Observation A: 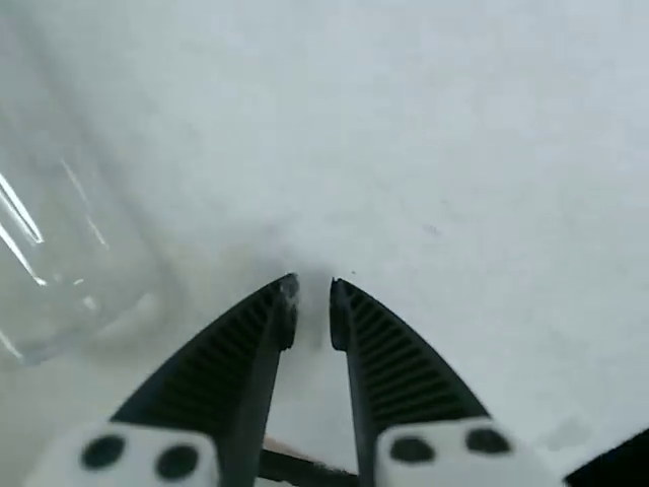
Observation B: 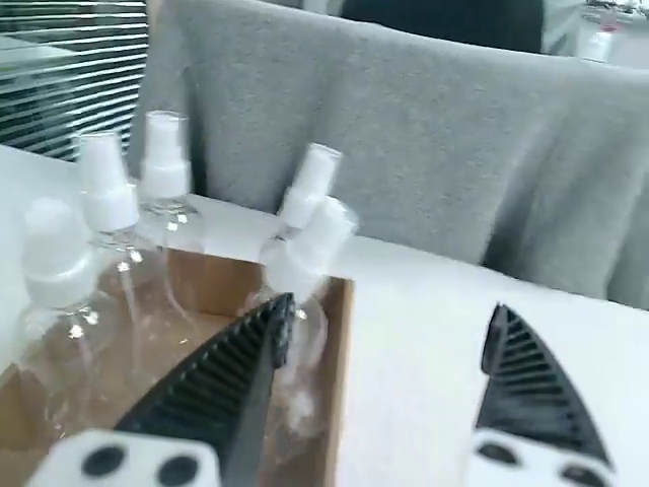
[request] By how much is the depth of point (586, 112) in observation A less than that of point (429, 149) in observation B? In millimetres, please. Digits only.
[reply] 330
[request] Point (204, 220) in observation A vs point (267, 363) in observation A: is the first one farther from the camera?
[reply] yes
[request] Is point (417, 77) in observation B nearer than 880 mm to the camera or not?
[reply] yes
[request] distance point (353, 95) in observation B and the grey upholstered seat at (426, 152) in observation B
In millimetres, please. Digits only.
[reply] 91
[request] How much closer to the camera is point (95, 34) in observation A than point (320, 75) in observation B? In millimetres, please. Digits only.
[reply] 335
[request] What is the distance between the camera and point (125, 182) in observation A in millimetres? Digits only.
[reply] 129
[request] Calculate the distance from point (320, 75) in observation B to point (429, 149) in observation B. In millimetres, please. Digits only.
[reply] 130
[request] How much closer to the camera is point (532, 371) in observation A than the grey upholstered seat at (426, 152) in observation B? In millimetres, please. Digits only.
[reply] 303
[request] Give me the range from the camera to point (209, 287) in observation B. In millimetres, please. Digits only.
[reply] 365
